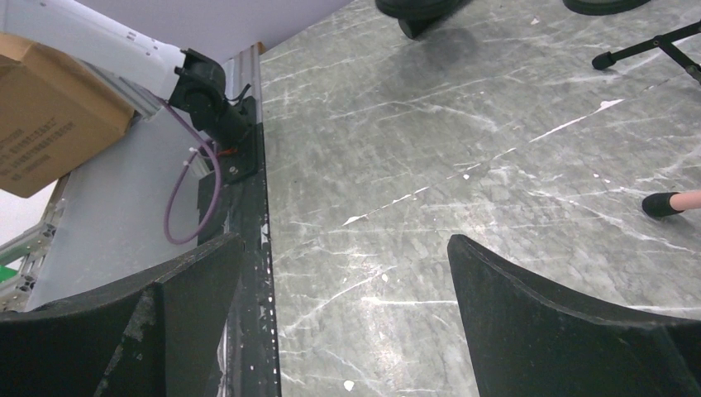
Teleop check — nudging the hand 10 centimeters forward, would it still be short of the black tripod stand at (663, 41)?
Yes
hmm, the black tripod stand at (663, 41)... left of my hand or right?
Right
